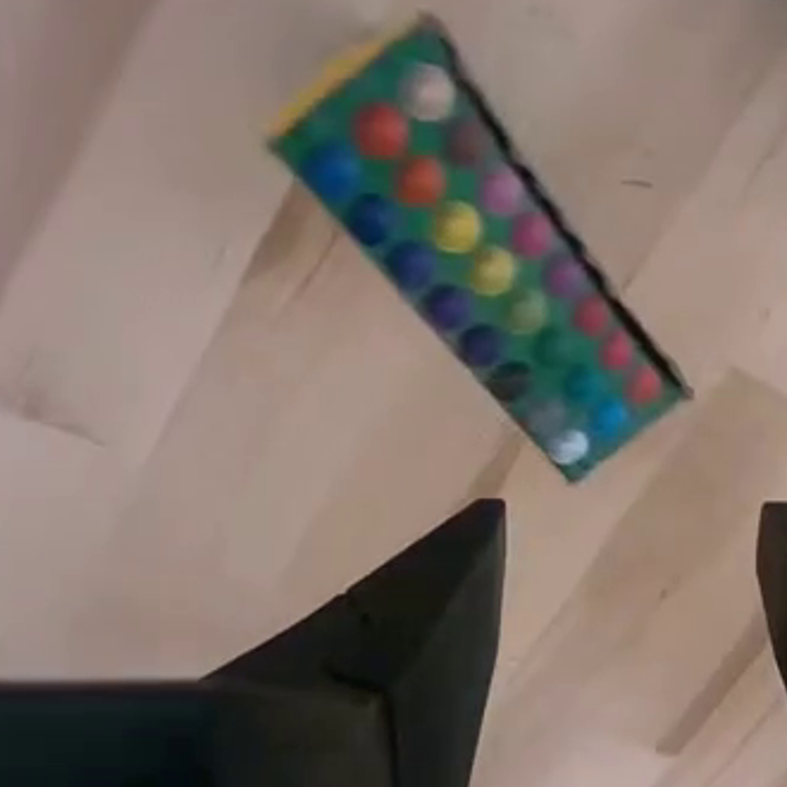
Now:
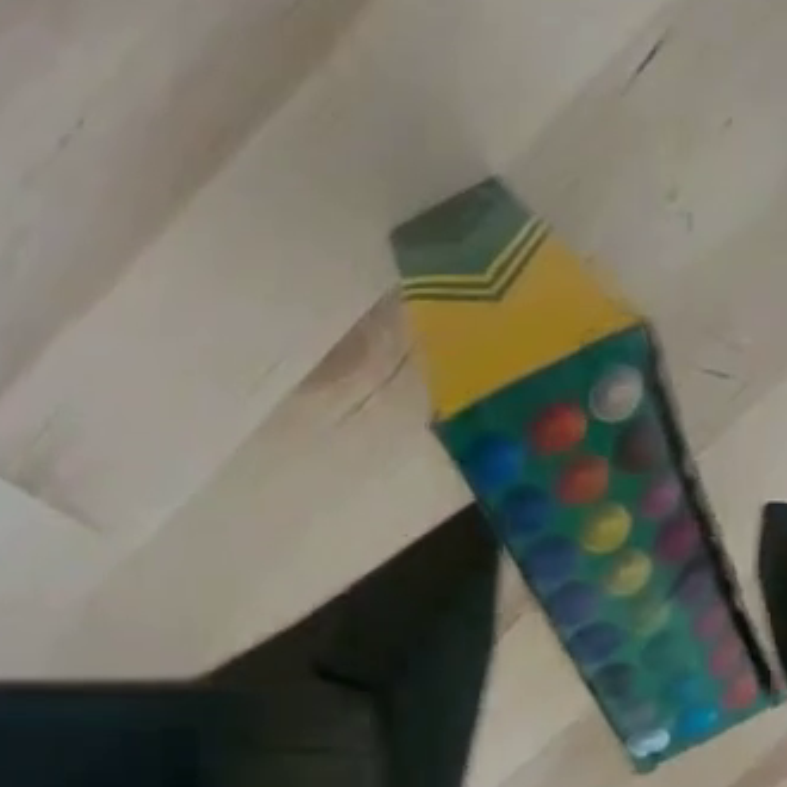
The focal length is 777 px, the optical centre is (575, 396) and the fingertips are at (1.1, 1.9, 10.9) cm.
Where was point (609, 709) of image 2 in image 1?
[517, 413]
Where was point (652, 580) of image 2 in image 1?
[519, 278]
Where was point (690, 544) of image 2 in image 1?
[548, 240]
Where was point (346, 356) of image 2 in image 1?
[284, 236]
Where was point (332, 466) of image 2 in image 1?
[299, 342]
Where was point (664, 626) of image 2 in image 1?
[545, 322]
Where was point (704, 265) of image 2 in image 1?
[593, 77]
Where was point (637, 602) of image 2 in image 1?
[511, 301]
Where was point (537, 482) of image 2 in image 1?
[377, 189]
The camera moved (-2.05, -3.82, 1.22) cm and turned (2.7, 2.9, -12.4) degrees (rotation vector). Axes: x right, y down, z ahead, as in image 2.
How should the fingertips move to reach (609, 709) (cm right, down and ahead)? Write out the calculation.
Same point in image 1: (517, 413)
Lens distortion: small
Without the rotation = (517, 413) rotated by (-2.7, -2.9, 12.4) degrees = (471, 432)
Parallax in y = 432 - 709 = -277 px
Pixels from centre = 432 - 396 = 36 px
Depth = (focal length * move down - pixels from centre * move ahead) / parallax = (777 * (-3.82) - 36 * 1.22) / (-277) = (-2968.14 - 43.92) / (-277) = -3012.06 / (-277) = 10.9 cm
Right of the camera = (x - centre x) * depth / focal length = (609 - 575) * 10.9 / 777 = 0.5 cm
Down from the camera = (y - centre y) * depth / focal length = (709 - 396) * 10.9 / 777 = 4.4 cm
From the fingertips = (right, down, depth) - fingertips = (0.5, 4.4, 10.9) - (1.1, 1.9, 10.9) = (-0.6, 2.5, 0.0) cm
Between the fingers? no
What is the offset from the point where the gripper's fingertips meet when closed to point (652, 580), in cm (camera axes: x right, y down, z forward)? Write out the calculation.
Same point in image 1: (519, 278)
Lens distortion: small
Without the rotation = (519, 278) rotated by (-2.7, -2.9, 12.4) degrees = (503, 301)
Parallax in y = 301 - 580 = -279 px
Pixels from centre = 301 - 396 = -95 px
Depth = (focal length * move down - pixels from centre * move ahead) / parallax = (777 * (-3.82) - (-95) * 1.22) / (-279) = (-2968.14 - (-115.9)) / (-279) = -2852.24 / (-279) = 10.2 cm
Right of the camera = (x - centre x) * depth / focal length = (652 - 575) * 10.2 / 777 = 1.0 cm
Down from the camera = (y - centre y) * depth / focal length = (580 - 396) * 10.2 / 777 = 2.4 cm
From the fingertips = (right, down, depth) - fingertips = (1.0, 2.4, 10.2) - (1.1, 1.9, 10.9) = (-0.1, 0.5, -0.7) cm
Between the fingers? yes
